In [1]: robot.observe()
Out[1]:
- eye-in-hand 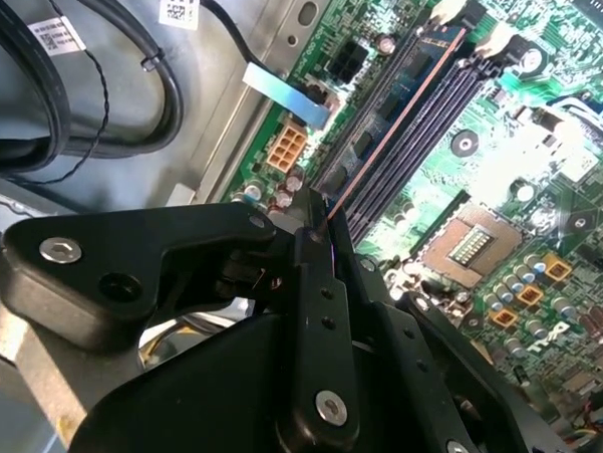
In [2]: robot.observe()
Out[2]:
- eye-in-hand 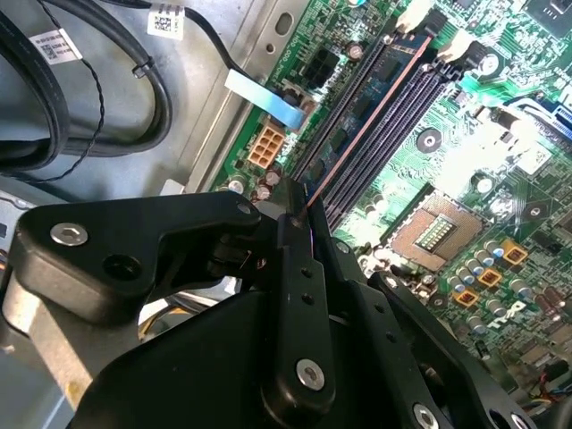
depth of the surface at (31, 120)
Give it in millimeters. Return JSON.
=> {"estimate_mm": 179}
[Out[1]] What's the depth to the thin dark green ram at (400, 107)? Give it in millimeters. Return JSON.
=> {"estimate_mm": 162}
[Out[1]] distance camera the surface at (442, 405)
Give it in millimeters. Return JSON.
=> {"estimate_mm": 74}
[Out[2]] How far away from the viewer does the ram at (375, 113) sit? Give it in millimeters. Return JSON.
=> {"estimate_mm": 145}
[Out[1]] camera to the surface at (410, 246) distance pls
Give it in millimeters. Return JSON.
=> {"estimate_mm": 200}
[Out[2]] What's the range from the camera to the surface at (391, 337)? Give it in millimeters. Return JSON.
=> {"estimate_mm": 83}
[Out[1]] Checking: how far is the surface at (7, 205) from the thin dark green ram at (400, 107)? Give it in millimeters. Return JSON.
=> {"estimate_mm": 153}
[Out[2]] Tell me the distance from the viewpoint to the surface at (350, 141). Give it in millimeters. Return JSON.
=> {"estimate_mm": 152}
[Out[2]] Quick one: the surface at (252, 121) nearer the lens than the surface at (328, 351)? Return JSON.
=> {"estimate": false}
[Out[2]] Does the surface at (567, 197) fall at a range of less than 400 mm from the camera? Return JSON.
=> {"estimate": true}
